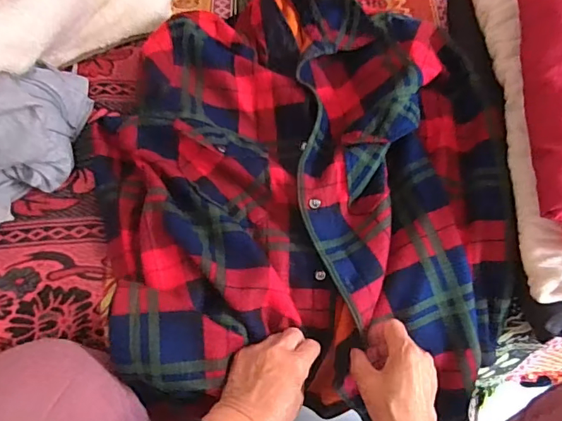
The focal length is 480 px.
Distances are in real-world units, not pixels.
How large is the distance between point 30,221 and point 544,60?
588mm

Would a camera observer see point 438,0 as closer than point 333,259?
No

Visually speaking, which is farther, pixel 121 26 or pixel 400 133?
pixel 121 26

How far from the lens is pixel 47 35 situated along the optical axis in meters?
0.539

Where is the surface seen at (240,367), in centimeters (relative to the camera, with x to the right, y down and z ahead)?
(-3.7, 14.9, 44.6)

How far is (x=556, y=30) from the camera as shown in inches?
20.00

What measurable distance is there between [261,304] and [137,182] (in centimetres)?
19.0

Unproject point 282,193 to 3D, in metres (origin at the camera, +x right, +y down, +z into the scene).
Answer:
(0.003, -0.018, 0.523)

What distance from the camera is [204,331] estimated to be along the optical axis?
17.41 inches

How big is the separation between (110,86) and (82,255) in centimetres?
24.2

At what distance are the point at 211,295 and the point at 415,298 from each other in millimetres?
211

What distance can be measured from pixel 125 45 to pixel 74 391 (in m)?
0.468

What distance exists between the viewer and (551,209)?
43.5 centimetres

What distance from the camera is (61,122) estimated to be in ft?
1.947

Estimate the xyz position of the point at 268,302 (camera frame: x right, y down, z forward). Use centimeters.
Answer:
(-1.2, 9.3, 48.0)

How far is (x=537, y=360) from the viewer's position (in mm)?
612

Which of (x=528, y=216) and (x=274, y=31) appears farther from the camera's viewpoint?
(x=274, y=31)

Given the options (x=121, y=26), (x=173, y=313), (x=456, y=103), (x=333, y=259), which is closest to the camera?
(x=173, y=313)

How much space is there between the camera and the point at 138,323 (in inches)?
17.00

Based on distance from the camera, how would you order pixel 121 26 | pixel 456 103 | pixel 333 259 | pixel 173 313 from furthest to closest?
pixel 121 26 → pixel 456 103 → pixel 333 259 → pixel 173 313

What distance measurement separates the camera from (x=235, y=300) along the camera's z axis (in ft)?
1.508

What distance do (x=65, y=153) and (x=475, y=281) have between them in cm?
47.8

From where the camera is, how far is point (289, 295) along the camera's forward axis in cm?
48.5
